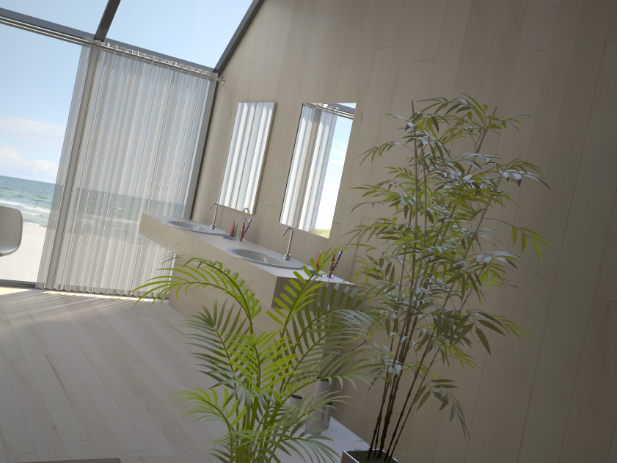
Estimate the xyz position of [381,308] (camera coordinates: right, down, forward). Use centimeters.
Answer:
(28, 30, 257)

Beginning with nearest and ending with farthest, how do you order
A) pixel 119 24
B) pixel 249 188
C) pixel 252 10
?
pixel 249 188
pixel 252 10
pixel 119 24

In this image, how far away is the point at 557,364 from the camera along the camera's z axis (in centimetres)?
264

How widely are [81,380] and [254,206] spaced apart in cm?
188

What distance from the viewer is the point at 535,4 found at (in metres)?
2.93

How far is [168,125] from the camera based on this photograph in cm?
560

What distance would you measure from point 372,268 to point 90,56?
3.58 m

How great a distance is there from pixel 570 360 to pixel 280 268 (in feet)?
5.71

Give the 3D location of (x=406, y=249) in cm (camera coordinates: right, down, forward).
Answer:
(40, 7, 266)

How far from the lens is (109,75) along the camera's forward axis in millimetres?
5237

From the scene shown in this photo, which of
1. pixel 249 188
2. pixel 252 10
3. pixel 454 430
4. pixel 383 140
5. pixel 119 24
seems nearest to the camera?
pixel 454 430

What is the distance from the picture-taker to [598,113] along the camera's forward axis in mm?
2610

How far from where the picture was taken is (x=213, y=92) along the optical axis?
5.72 m

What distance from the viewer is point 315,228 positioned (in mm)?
4227

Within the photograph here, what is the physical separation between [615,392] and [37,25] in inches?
185

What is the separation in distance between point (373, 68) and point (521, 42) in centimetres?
111

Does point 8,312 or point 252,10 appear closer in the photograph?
point 8,312

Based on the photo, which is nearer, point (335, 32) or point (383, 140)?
point (383, 140)

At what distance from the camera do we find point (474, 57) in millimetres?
3218

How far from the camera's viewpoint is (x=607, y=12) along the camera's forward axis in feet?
8.62

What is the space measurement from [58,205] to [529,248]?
3.82 meters

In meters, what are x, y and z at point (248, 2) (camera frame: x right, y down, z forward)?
(-1.46, -5.56, 15.47)

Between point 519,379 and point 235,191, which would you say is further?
point 235,191
